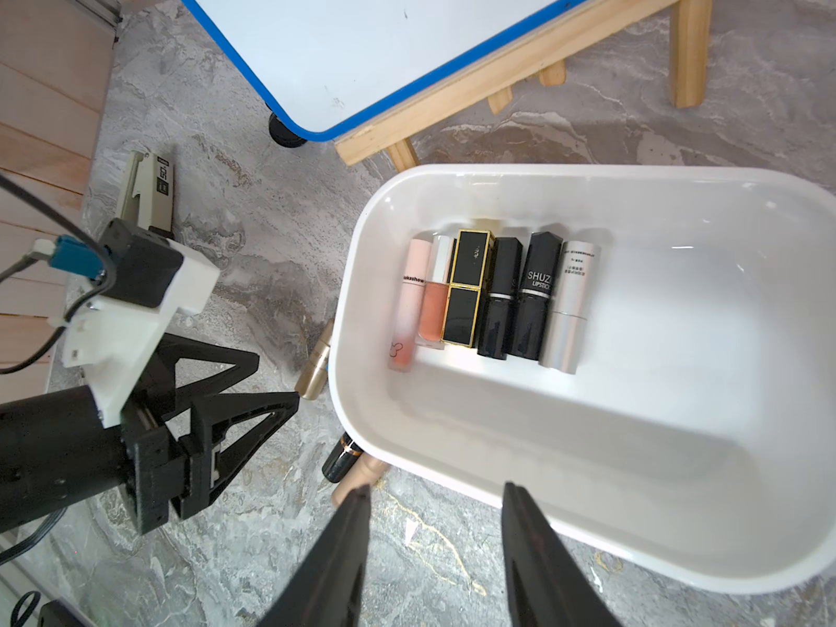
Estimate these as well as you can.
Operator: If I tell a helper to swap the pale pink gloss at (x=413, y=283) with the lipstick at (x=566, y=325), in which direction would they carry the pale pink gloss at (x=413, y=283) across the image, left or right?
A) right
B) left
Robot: A)
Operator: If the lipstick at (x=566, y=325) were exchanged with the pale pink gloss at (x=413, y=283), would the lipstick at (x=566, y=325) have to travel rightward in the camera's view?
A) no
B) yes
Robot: A)
